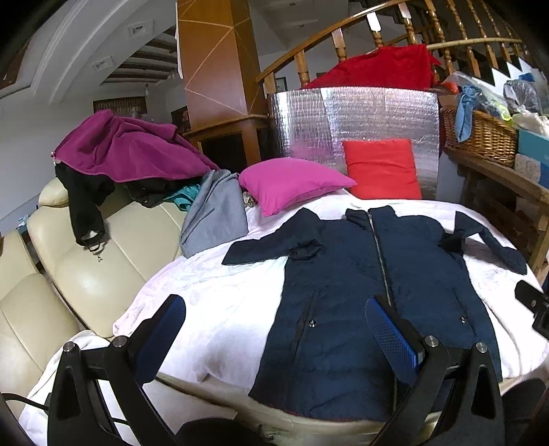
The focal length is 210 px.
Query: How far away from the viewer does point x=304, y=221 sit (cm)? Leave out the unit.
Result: 56.5
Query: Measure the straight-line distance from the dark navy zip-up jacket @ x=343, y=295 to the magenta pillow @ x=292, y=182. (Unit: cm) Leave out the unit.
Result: 45.1
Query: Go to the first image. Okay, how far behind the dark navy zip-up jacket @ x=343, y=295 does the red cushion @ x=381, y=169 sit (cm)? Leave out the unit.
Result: 53.0
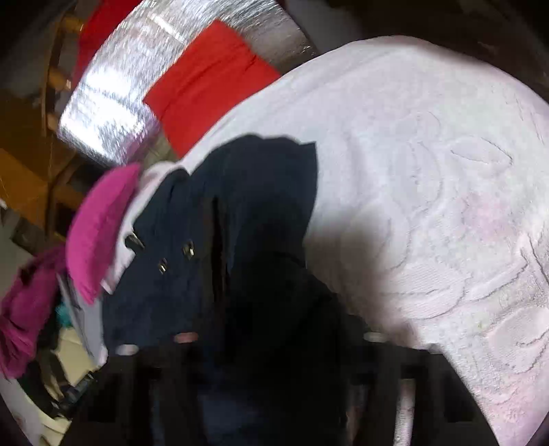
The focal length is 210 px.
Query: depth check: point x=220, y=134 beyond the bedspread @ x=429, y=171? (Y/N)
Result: Y
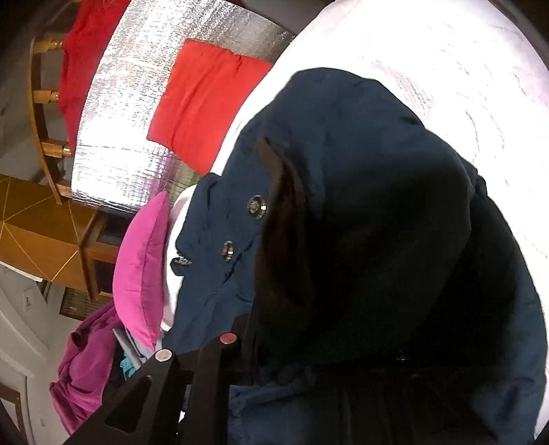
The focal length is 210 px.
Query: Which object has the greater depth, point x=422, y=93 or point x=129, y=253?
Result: point x=129, y=253
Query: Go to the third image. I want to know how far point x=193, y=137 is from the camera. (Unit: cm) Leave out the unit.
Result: 55.9
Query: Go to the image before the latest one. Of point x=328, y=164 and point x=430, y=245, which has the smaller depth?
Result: point x=430, y=245
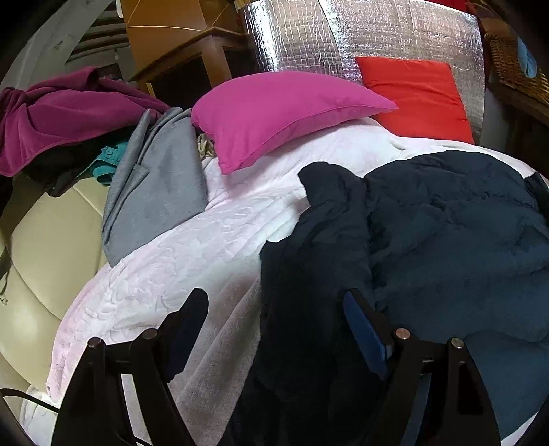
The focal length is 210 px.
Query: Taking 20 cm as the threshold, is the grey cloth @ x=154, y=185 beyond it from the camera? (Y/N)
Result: Y
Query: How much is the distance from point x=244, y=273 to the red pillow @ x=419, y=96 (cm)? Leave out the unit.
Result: 73.5
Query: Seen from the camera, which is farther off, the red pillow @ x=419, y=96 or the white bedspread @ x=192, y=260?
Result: red pillow
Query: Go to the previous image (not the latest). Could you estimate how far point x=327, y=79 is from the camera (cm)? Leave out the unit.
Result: 10.6
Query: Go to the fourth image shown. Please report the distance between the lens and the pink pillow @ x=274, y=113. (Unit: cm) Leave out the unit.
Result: 29.3
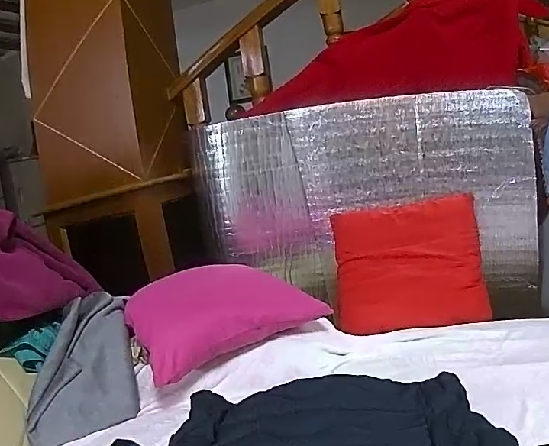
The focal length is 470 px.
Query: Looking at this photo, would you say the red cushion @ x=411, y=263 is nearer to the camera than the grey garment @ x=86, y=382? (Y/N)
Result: N
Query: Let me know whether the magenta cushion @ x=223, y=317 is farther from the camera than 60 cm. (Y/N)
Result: Y
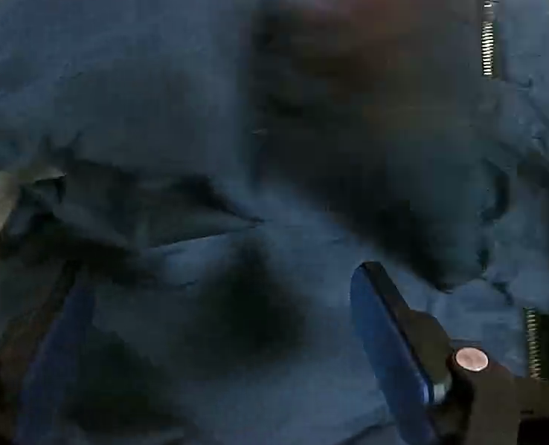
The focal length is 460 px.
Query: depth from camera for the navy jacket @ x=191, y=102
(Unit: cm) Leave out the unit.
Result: 15.2
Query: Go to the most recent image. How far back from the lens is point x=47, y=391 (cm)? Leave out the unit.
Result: 7.7
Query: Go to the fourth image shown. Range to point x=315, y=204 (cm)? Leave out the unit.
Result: 18.4
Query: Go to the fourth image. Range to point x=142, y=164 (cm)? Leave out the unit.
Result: 40.1
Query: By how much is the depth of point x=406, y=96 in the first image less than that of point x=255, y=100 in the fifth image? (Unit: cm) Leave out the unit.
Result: 61.1
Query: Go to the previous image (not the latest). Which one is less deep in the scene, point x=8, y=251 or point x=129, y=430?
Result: point x=129, y=430
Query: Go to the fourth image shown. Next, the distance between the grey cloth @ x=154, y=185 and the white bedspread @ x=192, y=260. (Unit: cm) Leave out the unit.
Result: 21.4
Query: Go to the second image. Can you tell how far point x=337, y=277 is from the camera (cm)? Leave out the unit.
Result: 12.5
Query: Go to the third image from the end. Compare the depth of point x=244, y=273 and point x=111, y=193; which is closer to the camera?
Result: point x=244, y=273
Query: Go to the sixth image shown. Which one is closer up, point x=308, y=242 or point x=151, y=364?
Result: point x=151, y=364
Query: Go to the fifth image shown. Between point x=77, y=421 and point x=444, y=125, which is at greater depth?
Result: point x=444, y=125
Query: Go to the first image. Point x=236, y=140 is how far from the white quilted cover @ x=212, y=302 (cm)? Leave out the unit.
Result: 86.1
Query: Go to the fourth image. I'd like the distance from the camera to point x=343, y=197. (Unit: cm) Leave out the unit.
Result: 18.7
